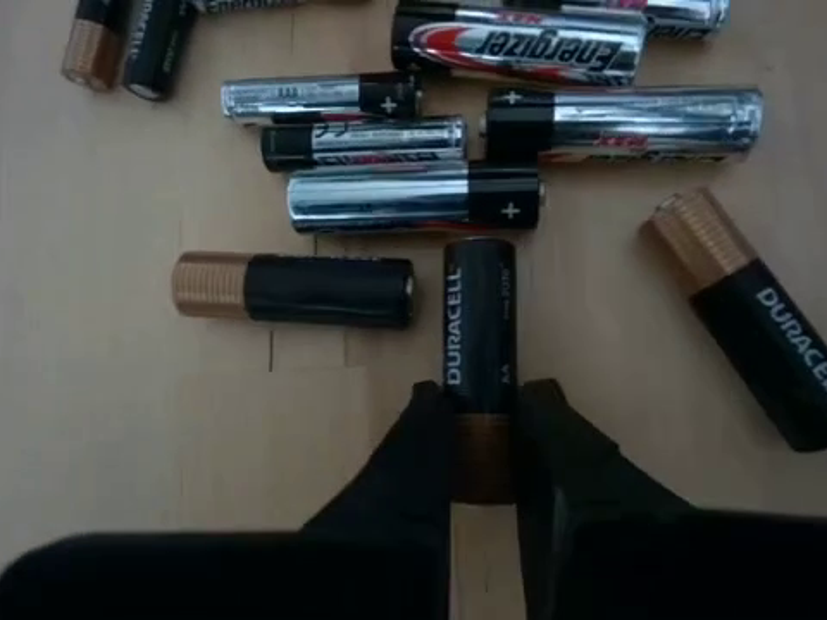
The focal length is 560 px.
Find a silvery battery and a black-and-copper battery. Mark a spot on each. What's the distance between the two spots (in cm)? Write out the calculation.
Silvery battery: pixel (367, 143), depth ≈ 9.9 cm
Black-and-copper battery: pixel (807, 393), depth ≈ 8.2 cm
Offset in the image plane ≈ 7.8 cm
Depth offset = 9.9 - 8.2 = 1.7 cm
Total distance = sqrt(offset in the image plane^2 + depth offset^2) = sqrt(7.8^2 + 1.7^2) = 8.0 cm
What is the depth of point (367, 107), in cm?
10.1
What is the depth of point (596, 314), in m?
0.095
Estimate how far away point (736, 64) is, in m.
0.095
